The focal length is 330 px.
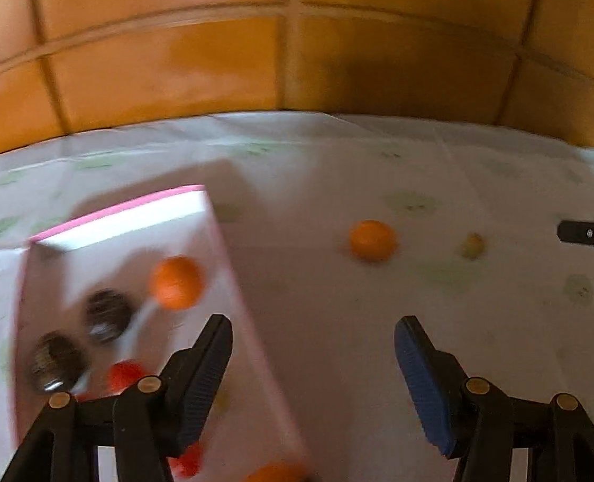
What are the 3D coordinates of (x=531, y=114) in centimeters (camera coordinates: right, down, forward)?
(43.5, -23.6, 45.6)

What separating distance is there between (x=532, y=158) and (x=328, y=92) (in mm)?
351

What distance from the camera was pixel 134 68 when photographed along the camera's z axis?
37.2cm

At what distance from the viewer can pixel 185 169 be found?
1.125ft

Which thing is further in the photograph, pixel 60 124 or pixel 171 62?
pixel 60 124

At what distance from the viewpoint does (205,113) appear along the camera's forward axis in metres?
0.444

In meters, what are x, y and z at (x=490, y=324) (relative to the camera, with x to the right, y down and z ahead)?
(0.163, 0.072, 0.234)

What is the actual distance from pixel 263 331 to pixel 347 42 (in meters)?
0.378

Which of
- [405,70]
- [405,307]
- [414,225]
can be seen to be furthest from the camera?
[405,70]

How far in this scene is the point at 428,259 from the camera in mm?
279

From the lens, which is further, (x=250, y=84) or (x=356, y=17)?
(x=250, y=84)

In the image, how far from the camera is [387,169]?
36.2cm

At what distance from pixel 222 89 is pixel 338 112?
0.576ft

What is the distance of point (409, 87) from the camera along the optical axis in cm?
43.1

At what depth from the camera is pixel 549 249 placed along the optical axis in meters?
0.292

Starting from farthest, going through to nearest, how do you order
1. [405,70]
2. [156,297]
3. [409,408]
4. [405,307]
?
1. [405,70]
2. [405,307]
3. [156,297]
4. [409,408]

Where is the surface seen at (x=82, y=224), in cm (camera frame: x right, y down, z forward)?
(-19.7, -1.4, 25.1)

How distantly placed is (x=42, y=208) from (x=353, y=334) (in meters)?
0.368

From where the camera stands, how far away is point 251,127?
40.5cm

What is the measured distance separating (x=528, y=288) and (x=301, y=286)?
8.76 inches

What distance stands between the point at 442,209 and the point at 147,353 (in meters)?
0.311

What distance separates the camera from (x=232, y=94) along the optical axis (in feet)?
1.401

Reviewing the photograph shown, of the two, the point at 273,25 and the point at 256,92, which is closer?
the point at 273,25
